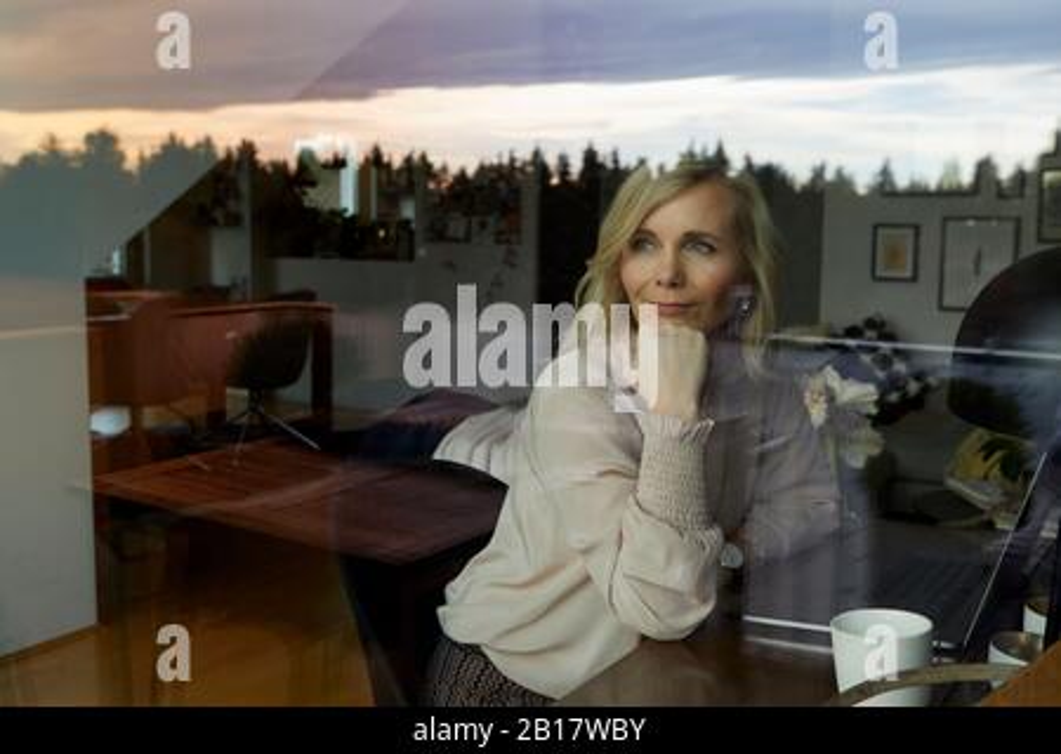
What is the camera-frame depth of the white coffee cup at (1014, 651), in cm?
84.3
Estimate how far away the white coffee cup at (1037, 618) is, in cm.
89.6
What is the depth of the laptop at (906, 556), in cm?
113.2
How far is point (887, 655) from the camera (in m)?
0.806
